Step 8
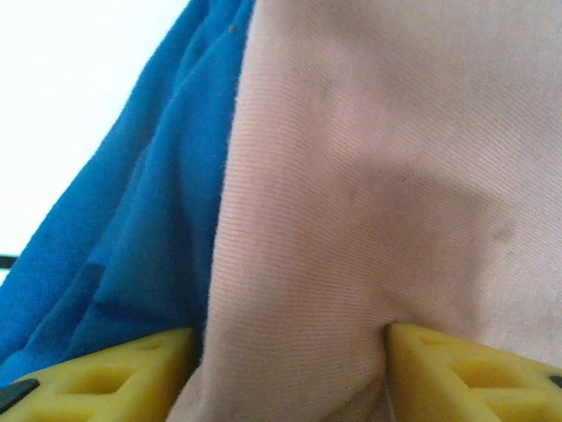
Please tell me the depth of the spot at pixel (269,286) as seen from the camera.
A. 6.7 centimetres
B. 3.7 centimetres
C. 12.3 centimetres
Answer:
A. 6.7 centimetres
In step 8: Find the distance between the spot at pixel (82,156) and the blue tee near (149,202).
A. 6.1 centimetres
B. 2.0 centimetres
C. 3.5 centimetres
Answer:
C. 3.5 centimetres
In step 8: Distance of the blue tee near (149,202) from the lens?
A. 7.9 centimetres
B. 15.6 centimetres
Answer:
A. 7.9 centimetres
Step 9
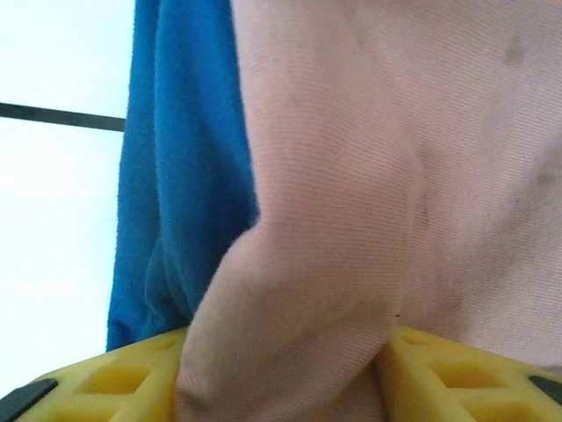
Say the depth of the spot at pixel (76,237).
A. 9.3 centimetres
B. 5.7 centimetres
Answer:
A. 9.3 centimetres
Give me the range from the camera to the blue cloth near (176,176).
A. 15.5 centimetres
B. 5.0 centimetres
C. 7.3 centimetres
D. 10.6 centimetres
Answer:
C. 7.3 centimetres
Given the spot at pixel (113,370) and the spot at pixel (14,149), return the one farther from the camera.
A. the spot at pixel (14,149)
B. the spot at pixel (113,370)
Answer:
A. the spot at pixel (14,149)
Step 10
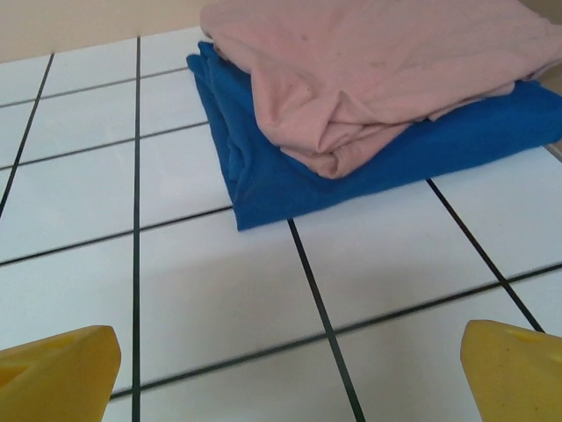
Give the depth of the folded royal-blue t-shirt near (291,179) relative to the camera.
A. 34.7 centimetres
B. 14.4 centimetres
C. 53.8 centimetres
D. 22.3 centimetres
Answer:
D. 22.3 centimetres
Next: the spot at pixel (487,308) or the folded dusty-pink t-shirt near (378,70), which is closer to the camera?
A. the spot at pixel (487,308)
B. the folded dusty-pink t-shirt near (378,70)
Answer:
A. the spot at pixel (487,308)
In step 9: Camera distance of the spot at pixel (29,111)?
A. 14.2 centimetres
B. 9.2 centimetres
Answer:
B. 9.2 centimetres
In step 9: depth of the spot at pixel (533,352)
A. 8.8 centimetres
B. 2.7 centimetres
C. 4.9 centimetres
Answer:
A. 8.8 centimetres
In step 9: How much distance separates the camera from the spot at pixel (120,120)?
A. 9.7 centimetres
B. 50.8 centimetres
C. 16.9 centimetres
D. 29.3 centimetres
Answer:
A. 9.7 centimetres
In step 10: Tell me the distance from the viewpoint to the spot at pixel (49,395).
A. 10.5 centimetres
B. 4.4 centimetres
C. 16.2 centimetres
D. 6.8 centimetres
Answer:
D. 6.8 centimetres
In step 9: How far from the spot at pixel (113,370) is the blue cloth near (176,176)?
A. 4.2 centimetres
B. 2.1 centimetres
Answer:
A. 4.2 centimetres
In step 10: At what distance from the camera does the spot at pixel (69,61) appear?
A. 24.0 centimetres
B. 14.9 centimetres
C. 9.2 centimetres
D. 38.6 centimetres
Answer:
D. 38.6 centimetres
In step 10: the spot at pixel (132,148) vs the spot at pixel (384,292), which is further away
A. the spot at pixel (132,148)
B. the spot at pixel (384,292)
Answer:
A. the spot at pixel (132,148)
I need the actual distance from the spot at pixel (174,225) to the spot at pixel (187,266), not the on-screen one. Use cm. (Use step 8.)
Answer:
1.0 centimetres.
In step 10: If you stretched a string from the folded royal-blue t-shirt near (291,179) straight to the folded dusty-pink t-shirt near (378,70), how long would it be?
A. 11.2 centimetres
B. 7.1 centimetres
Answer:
A. 11.2 centimetres
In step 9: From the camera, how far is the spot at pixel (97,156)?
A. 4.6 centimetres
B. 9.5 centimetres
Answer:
B. 9.5 centimetres
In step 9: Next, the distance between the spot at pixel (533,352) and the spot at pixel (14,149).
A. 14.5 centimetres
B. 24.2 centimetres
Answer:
A. 14.5 centimetres
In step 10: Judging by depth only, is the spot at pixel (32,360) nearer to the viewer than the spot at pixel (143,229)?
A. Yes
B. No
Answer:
A. Yes
